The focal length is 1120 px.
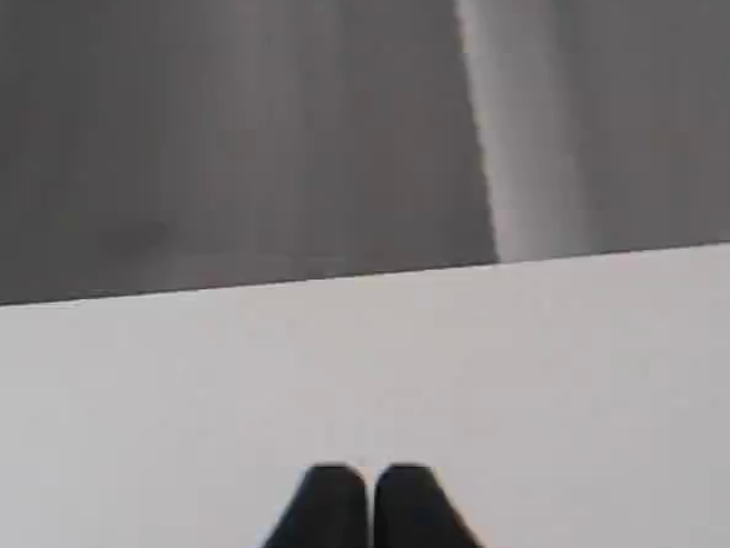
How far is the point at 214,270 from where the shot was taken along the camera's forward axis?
4.187 feet

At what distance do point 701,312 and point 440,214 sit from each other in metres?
0.734

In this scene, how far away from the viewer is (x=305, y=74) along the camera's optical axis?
3.469ft

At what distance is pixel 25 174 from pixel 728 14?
0.818 meters

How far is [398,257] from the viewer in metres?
1.138

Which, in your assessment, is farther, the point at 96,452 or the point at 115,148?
the point at 115,148

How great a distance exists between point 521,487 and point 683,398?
5.6 cm

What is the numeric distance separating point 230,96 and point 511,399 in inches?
33.38

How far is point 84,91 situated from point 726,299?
957 mm

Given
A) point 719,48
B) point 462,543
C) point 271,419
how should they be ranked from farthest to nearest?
1. point 719,48
2. point 271,419
3. point 462,543

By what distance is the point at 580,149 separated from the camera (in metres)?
0.911

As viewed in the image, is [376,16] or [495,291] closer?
[495,291]

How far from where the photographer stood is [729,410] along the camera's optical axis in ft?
1.020

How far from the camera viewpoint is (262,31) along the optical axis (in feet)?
3.526

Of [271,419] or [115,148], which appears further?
[115,148]

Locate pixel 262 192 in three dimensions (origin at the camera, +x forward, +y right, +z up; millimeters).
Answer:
(1189, -110, 87)

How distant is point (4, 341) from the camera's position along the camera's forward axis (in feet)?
1.409

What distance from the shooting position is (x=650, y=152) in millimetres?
893

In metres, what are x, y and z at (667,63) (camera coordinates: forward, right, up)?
(0.850, 0.232, 0.161)

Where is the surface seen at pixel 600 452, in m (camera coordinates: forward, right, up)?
(0.307, 0.065, -0.049)

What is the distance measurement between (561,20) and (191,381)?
1.896 ft

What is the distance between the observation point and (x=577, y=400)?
32.8 cm

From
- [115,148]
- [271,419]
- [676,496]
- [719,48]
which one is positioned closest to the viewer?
[676,496]
